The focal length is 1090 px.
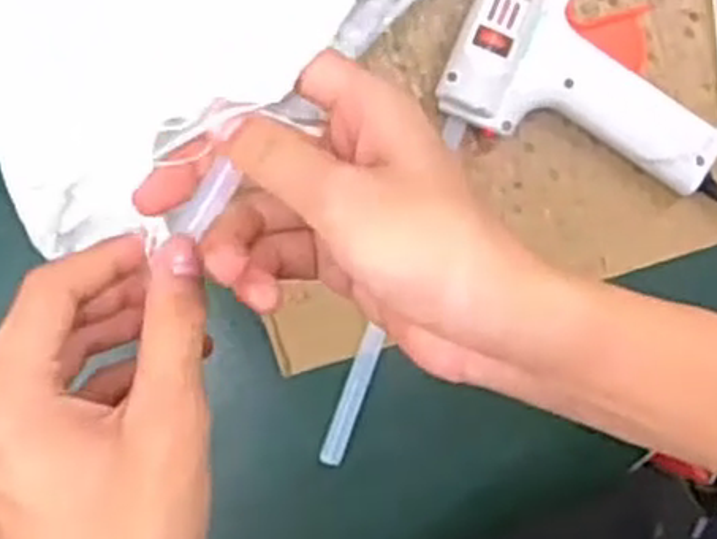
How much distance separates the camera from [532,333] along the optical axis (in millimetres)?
338

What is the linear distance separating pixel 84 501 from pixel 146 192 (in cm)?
9.8

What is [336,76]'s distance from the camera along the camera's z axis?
372 mm

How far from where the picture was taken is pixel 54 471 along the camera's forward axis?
13.17 inches

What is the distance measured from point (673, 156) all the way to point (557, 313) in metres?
0.29

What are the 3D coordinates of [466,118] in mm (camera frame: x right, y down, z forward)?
(59, -83, 589)

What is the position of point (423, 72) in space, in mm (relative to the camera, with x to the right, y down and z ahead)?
(38, -113, 616)

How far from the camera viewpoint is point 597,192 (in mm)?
615

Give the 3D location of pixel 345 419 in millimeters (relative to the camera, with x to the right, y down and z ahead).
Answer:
(-5, 82, 629)

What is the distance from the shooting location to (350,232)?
0.34 metres

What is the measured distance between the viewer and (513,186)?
2.013 feet

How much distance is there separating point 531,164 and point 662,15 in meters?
0.12

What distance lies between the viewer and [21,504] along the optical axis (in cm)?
33.6

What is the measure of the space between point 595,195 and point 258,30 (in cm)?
30.1

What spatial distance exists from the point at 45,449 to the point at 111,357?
0.07 m

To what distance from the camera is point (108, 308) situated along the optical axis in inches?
15.30

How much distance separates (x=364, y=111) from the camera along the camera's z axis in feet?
1.19

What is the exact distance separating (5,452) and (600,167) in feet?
1.25
